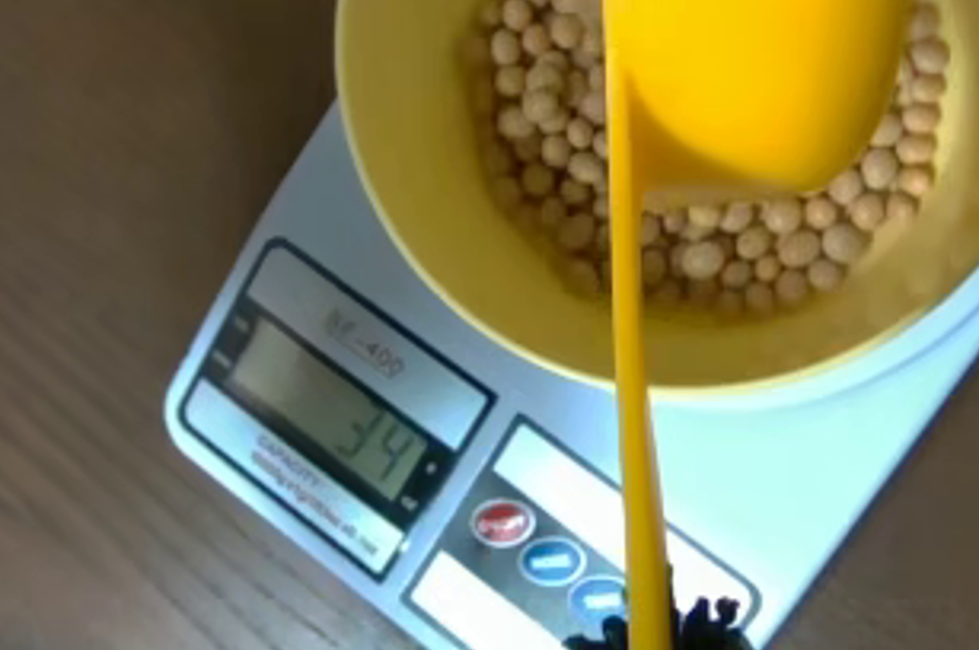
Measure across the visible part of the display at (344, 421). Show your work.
True size ≈ 5.0 cm
Edges: (245, 348), (409, 469)
Apparent size = √((409 - 245)² + (469 - 348)²) = 204 px
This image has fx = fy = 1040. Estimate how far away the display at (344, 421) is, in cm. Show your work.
Distance = focal length · true size / apparent size = 1040 · 5.0 / 204 = 25.5 cm
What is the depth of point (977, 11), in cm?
18.0
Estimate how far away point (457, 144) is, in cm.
19.6
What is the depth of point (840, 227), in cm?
19.5
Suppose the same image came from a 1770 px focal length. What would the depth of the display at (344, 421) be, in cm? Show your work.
Distance = focal length · true size / apparent size = 1770 · 5.0 / 204 = 43.4 cm
